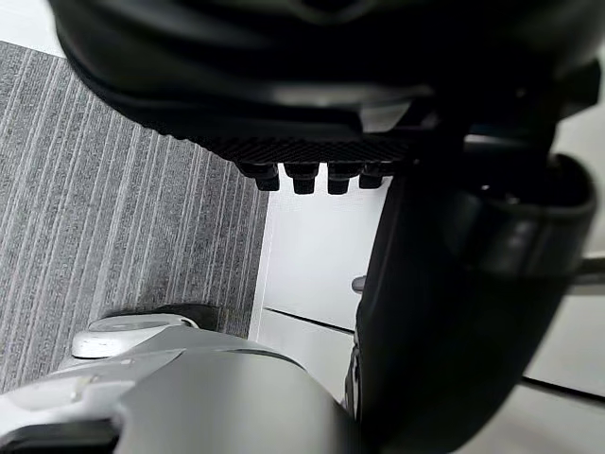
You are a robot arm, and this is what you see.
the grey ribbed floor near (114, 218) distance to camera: 519 millimetres
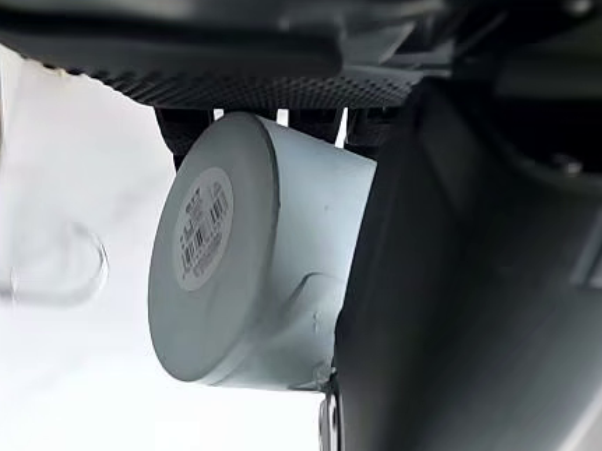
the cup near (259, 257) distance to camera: 87 millimetres
